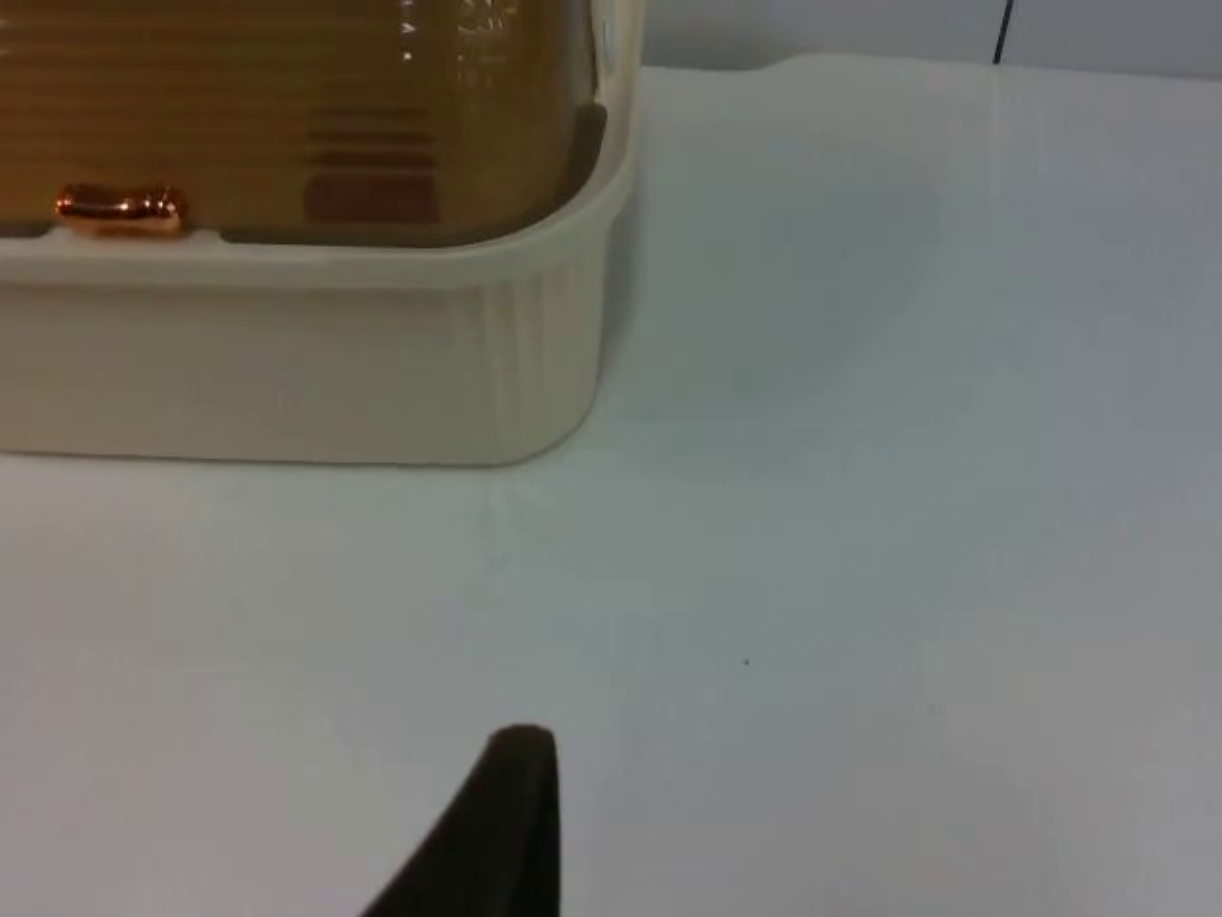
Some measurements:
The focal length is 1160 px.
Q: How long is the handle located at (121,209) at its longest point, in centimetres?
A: 4.4 cm
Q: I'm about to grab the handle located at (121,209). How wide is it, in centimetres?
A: 1.5 cm
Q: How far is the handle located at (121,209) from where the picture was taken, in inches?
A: 15.6 in
